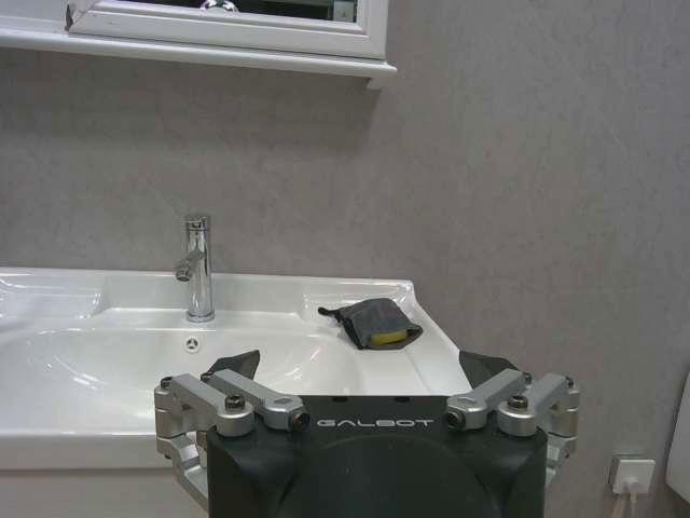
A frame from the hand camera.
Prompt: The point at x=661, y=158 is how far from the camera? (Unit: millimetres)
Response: Approximately 865 mm

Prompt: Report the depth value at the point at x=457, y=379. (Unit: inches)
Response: Approximately 20.9 in

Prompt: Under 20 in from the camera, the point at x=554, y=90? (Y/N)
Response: N

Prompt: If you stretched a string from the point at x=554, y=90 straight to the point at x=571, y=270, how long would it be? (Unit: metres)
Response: Approximately 0.370 m

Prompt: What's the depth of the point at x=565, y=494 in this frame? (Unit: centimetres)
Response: Approximately 100.2 cm

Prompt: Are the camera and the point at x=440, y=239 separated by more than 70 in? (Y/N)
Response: N

